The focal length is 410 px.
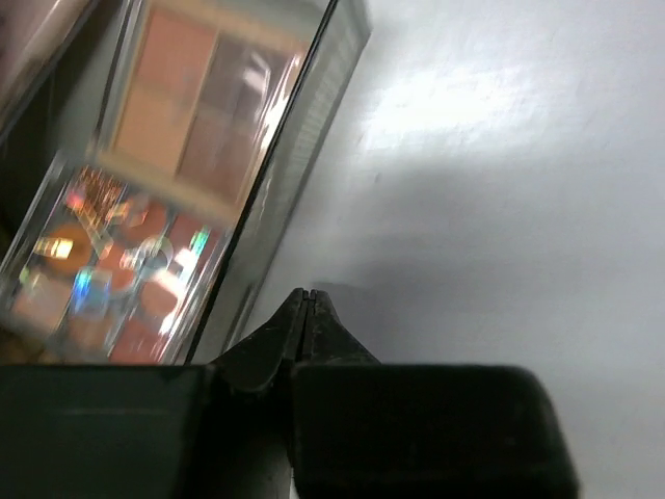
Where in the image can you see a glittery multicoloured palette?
[109,265]

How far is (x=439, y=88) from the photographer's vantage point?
0.139 meters

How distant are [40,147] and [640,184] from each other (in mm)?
221

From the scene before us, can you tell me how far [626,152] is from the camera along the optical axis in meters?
0.130

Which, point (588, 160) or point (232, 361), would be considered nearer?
point (232, 361)

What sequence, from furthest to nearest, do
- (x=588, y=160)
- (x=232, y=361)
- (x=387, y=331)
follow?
1. (x=387, y=331)
2. (x=588, y=160)
3. (x=232, y=361)

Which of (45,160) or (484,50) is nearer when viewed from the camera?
(484,50)

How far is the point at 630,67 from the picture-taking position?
125 mm

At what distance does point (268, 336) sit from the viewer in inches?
3.83

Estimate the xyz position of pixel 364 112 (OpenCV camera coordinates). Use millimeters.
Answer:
(14, -50, 145)

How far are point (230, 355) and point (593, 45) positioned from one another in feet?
0.463

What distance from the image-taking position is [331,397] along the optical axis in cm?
3.2

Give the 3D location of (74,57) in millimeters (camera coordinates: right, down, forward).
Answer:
(-96, -75, 155)

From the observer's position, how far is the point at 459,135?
14.0 cm

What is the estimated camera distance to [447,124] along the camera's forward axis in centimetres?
14.0

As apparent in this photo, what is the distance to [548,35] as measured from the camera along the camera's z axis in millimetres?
128

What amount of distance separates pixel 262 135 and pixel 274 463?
0.111 m

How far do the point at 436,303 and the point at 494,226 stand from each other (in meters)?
0.035
